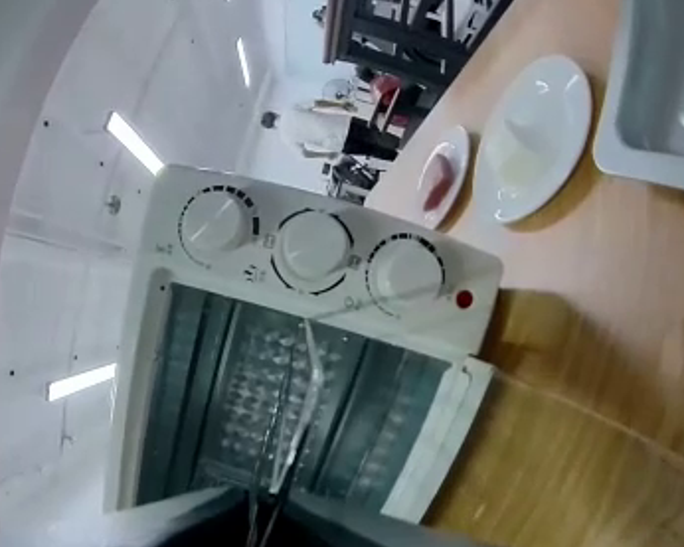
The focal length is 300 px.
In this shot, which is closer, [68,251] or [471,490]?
[471,490]

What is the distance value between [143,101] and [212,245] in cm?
420.5

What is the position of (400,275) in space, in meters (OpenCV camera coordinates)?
(0.037, 0.001, 0.200)

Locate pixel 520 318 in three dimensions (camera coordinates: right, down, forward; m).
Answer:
(0.135, 0.028, 0.220)

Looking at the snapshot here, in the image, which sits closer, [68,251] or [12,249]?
[12,249]

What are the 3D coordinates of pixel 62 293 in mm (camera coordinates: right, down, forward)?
(-2988, 54, 2349)

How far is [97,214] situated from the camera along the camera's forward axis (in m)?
2.81

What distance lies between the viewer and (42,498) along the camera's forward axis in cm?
149.8

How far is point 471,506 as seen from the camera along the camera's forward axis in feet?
0.56

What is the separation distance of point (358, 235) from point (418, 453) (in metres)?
0.17

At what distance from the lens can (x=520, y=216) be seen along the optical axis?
244 millimetres

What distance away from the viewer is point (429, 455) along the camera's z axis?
20.1 cm

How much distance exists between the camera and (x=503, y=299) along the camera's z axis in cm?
24.9

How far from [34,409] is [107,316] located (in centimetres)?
162.5

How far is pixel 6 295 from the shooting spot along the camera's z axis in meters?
1.61

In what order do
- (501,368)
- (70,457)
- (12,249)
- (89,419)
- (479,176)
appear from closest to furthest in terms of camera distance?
1. (501,368)
2. (479,176)
3. (12,249)
4. (70,457)
5. (89,419)

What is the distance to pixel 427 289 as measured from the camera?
0.20m

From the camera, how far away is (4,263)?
1580 millimetres

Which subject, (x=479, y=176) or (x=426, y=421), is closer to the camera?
(x=426, y=421)

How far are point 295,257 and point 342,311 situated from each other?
1.85 inches

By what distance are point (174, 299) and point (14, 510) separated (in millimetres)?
3874

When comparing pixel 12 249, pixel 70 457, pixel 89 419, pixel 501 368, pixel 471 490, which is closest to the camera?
pixel 471 490

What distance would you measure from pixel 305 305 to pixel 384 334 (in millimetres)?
58
